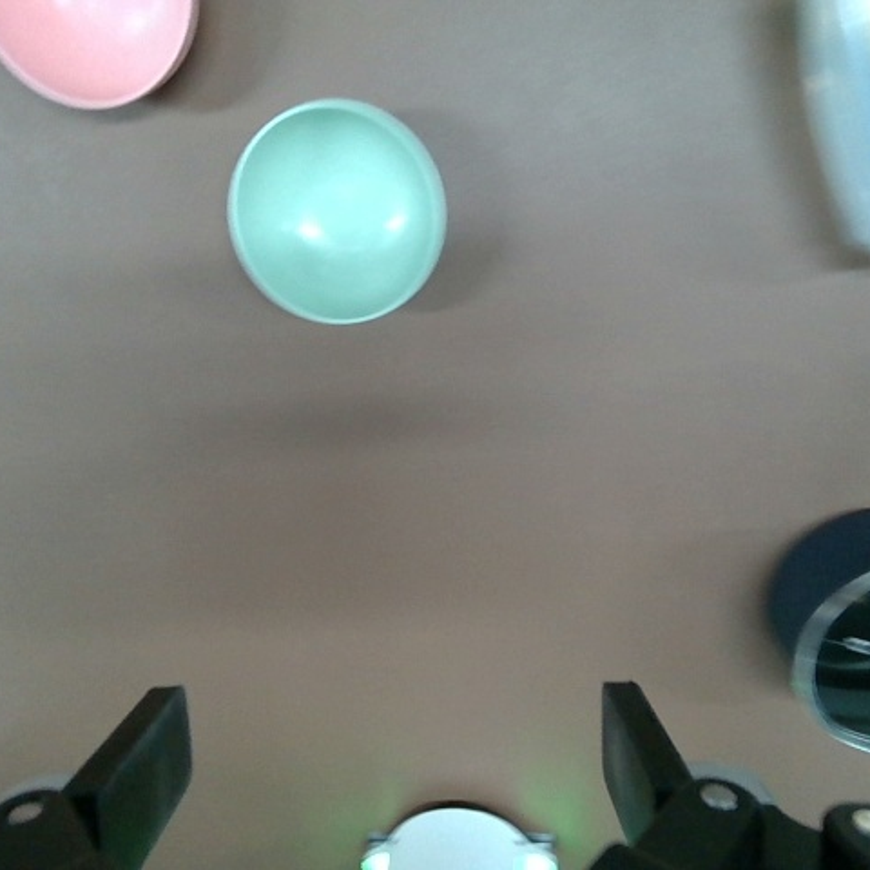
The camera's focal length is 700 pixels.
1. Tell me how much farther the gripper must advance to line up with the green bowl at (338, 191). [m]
Roughly 0.339 metres.
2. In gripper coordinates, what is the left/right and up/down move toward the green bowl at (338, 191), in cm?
Left: 5.9 centimetres, up: 19.0 centimetres.
